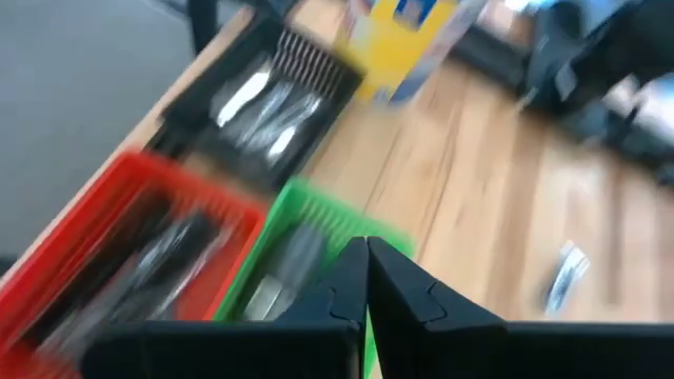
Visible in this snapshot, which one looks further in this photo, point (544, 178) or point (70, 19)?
point (70, 19)

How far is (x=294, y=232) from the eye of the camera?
26.3cm

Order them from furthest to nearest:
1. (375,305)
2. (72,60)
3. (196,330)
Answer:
(72,60) → (375,305) → (196,330)

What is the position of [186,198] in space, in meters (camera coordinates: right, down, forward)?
(-0.115, 0.004, 0.256)

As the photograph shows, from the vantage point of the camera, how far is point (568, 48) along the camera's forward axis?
0.474 metres

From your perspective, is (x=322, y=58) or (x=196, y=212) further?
(x=322, y=58)

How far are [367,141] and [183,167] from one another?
0.590 ft

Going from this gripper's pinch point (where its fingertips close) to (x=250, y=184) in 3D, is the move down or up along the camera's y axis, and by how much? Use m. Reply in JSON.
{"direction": "up", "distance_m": 0.026}

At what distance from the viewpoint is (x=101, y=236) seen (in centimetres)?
23.2

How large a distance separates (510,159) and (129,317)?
1.351 ft

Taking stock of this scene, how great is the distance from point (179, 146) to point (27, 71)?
4.087 ft

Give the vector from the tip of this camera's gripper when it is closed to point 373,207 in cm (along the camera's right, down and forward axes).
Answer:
(2.3, -0.4, 22.7)

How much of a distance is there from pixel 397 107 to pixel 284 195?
0.185 metres

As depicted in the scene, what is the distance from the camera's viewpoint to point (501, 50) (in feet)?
1.484

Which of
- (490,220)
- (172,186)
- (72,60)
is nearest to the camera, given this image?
(172,186)

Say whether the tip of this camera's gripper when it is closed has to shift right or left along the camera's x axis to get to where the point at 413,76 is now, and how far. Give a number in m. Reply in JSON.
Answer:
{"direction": "right", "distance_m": 0.059}

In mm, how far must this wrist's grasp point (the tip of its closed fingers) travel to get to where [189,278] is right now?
187

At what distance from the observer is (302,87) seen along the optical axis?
1.132ft

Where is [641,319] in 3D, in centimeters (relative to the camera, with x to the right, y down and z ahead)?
(34.1, 14.3, 38.0)

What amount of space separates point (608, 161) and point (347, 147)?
37.4cm

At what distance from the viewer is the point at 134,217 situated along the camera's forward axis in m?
0.242

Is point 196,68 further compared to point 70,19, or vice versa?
point 70,19

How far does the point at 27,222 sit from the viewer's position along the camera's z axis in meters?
0.958

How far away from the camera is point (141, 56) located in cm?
123.4

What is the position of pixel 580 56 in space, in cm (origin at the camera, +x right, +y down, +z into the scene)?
(29.3, -16.6, 40.9)

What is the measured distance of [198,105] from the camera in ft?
0.940

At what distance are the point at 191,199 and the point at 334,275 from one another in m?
0.211
